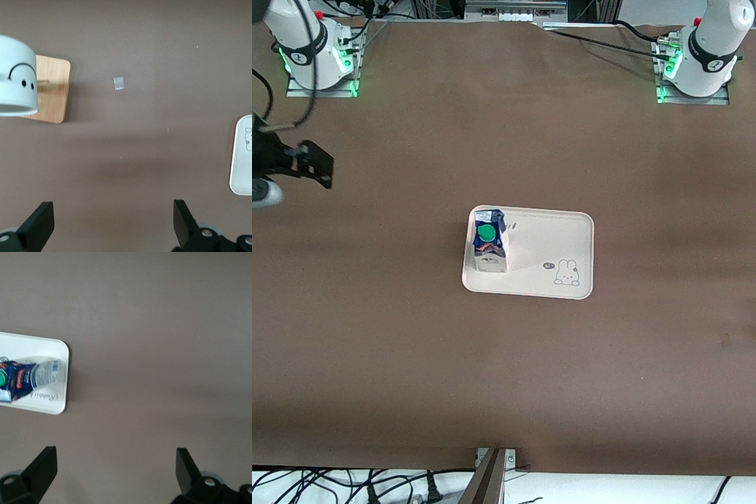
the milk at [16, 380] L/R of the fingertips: left
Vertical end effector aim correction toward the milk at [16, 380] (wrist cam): up
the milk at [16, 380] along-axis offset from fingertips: 10.5 in
